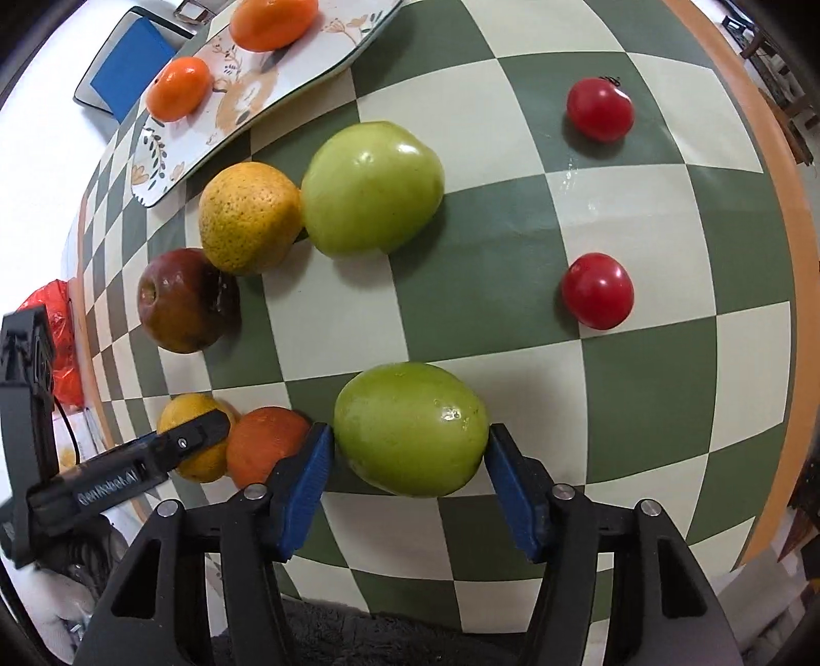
**Reading the image line by line, starting at the top like a page of text, which of the lemon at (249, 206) or the green apple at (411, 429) comes earlier?**
the lemon

**If the photo is flipped horizontally, on which side of the lemon would the green apple appear: left or right?**
left

**After a pan to centre the lemon that goes twice as far as needed, on which side of centre does the lemon end up, left or right?**
right

